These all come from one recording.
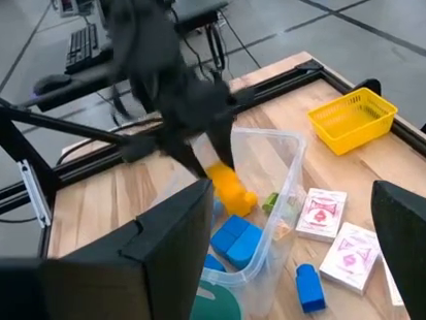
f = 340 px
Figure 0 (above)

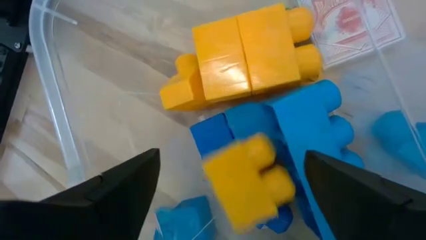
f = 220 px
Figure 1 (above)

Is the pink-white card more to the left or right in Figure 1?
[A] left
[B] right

[B] right

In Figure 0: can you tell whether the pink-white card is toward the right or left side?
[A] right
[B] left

[A] right

